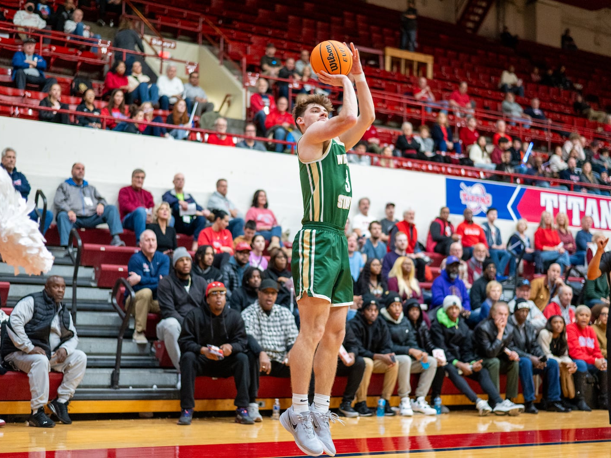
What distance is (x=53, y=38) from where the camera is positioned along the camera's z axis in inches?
466

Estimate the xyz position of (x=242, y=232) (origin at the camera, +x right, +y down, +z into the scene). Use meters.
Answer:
(-0.89, 0.04, 10.03)

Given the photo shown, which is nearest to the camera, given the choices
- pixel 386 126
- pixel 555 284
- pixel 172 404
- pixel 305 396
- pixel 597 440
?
pixel 305 396

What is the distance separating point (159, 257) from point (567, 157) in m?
10.3

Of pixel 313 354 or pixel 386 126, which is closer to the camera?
pixel 313 354

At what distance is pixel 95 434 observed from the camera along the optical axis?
5765mm

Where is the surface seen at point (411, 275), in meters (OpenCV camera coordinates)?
(1.48, 0.64, 9.69)

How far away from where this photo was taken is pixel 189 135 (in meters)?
11.3

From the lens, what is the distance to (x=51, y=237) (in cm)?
914

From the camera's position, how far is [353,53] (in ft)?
13.3

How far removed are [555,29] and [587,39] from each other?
163 cm

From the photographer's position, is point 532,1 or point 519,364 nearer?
point 519,364

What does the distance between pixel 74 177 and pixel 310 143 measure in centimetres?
631

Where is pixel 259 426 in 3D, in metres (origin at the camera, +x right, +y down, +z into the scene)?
(-0.43, 1.86, 6.59)

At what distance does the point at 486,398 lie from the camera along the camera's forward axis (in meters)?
8.93

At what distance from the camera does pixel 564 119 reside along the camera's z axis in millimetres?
17919

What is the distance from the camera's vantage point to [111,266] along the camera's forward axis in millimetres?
8542

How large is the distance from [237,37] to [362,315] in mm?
9271

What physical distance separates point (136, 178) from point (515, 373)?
5.73 meters

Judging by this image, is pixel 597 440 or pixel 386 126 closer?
pixel 597 440

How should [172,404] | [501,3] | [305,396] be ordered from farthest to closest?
[501,3]
[172,404]
[305,396]

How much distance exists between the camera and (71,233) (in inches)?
339

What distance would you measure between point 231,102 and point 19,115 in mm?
4309
